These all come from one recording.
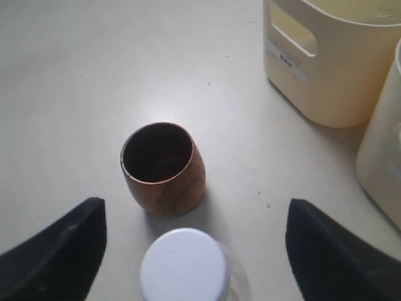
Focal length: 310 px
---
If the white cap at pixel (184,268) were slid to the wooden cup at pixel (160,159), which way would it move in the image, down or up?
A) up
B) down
A)
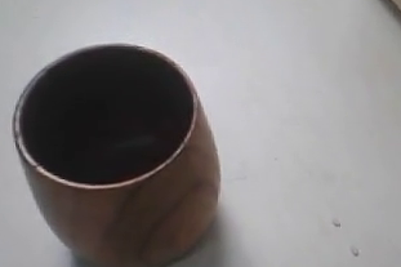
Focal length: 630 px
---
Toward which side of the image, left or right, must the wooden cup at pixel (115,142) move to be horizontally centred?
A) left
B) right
B)
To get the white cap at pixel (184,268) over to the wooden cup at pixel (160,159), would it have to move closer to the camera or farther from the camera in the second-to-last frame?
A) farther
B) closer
A)
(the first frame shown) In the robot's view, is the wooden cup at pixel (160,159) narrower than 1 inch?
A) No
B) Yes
A)
